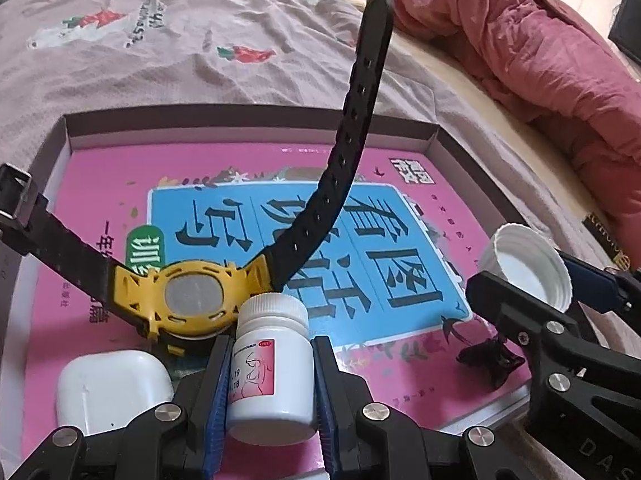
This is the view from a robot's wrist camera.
- Based on the image, is the white pill bottle less than 1 cm across? (Y/N)
- N
- Using the wrist camera's axes, express the position of the white pill bottle seen at (273, 369) relative to the white cap seen at (270, 309) as left/right, up/down and forward/back distances. Give it in cm.
- 0.1 cm right; 1.5 cm down; 1.9 cm back
